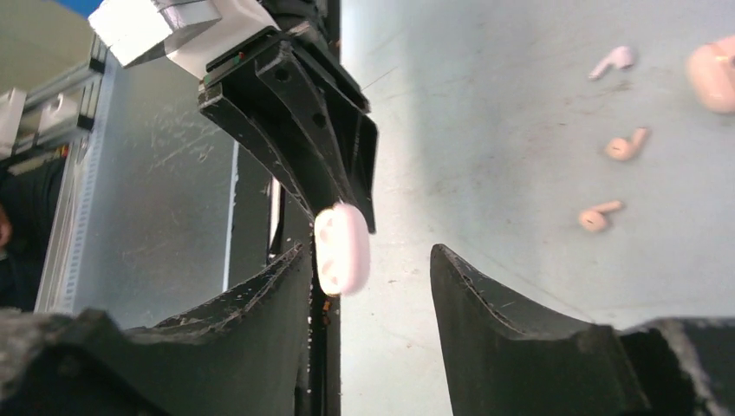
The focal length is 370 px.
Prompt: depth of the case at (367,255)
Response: About 22.7 cm

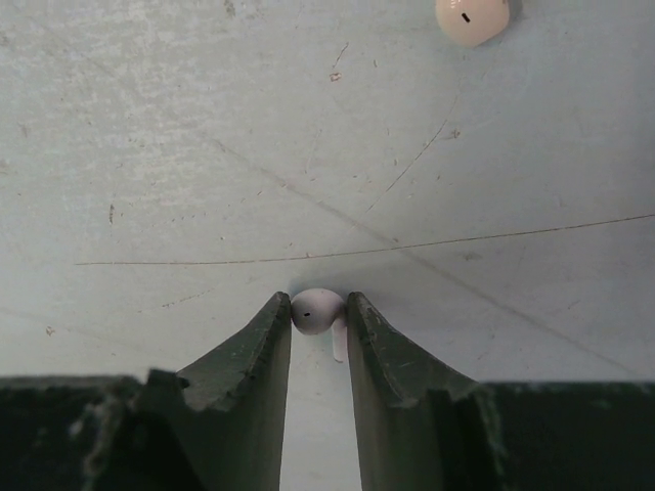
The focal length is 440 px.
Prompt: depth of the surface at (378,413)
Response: About 7.1 cm

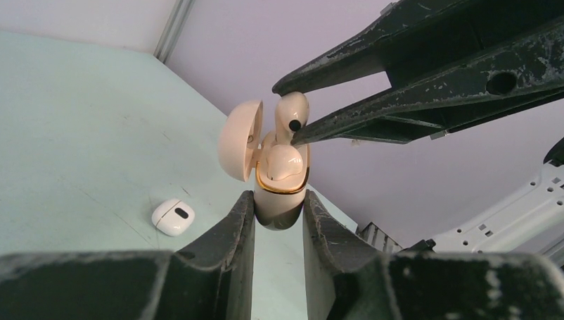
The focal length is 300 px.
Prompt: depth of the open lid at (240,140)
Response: About 11.8 cm

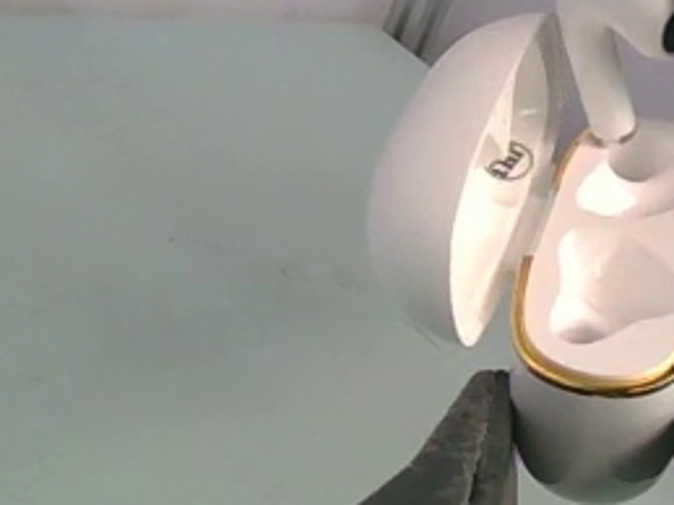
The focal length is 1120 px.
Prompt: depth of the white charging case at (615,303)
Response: About 12.5 cm

